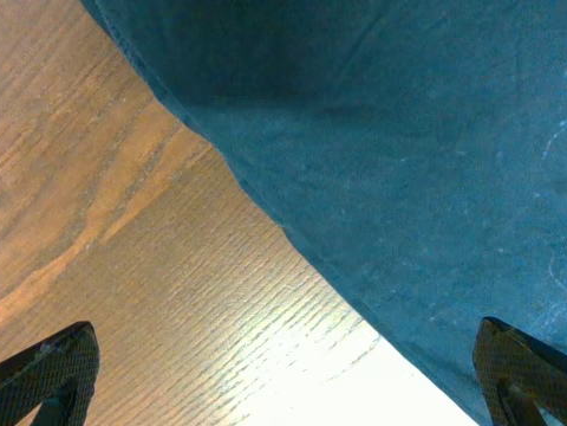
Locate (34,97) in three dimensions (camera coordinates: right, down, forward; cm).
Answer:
(-16.3, -7.5, 24.8)

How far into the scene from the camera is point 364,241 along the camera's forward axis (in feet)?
0.767

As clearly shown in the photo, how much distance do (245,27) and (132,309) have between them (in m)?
0.193

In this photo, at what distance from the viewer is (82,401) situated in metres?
0.092

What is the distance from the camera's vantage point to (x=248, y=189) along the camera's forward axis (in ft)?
0.790

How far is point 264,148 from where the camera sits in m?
0.232

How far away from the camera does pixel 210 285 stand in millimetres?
251

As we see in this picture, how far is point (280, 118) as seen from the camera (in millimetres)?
228

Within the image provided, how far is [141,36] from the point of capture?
0.228 metres

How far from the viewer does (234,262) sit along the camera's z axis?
0.248 metres

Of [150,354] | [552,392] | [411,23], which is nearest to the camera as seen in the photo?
[552,392]

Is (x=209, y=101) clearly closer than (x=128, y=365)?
Yes

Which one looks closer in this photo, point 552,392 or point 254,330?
point 552,392

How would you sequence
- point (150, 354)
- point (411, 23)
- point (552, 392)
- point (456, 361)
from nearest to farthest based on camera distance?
point (552, 392)
point (411, 23)
point (456, 361)
point (150, 354)

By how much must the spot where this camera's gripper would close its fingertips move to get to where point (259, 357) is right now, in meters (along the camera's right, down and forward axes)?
(-0.016, 0.061, 0.158)

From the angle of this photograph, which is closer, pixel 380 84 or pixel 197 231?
pixel 380 84

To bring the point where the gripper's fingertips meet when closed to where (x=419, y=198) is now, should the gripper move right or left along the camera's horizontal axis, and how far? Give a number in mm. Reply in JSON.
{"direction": "right", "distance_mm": 81}

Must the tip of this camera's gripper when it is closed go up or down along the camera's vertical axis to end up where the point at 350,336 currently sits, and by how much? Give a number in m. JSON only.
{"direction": "down", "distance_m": 0.045}

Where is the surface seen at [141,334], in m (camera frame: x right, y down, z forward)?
(-0.096, 0.082, 0.257)

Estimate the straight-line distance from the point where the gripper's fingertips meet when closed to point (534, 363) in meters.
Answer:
0.053

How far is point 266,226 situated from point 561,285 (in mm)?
182

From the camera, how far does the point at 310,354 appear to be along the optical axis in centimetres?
25.0

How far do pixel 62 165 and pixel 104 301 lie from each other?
0.095 meters

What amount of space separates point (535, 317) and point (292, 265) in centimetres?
15.1

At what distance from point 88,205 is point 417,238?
212mm

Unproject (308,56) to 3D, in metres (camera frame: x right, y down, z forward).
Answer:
(0.015, -0.091, 0.222)

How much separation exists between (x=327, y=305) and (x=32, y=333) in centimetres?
20.4
